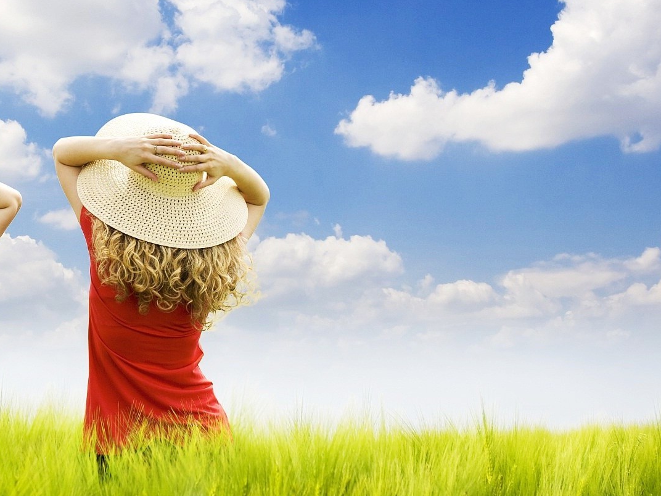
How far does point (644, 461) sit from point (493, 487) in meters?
0.81

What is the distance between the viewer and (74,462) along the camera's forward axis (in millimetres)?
2141

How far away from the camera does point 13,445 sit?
2889 mm

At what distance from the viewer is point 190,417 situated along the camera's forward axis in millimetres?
2734

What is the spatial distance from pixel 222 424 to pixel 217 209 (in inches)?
33.7

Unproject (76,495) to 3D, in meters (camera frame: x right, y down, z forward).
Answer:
(-0.68, 0.66, 1.90)

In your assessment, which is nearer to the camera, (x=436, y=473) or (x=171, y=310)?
(x=436, y=473)

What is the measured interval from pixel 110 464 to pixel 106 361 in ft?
1.54

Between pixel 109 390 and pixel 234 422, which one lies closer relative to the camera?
pixel 109 390

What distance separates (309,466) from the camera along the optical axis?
7.36ft

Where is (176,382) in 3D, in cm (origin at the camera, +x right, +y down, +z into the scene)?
(-59, 51, 277)

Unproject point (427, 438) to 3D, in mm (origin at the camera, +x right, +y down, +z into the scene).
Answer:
(411, 828, 3292)

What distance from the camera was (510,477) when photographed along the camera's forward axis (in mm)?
2545

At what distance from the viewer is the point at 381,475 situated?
88.8 inches

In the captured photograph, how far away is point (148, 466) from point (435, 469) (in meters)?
0.93

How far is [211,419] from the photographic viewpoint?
282 centimetres

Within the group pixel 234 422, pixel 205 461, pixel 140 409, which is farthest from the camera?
pixel 234 422

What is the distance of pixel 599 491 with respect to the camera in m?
2.54

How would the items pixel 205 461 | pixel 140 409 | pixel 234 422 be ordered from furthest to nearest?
1. pixel 234 422
2. pixel 140 409
3. pixel 205 461

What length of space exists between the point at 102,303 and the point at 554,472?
1685mm

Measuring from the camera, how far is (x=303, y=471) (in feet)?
7.29

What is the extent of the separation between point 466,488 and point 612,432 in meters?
2.57

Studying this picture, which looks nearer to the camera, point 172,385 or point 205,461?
point 205,461
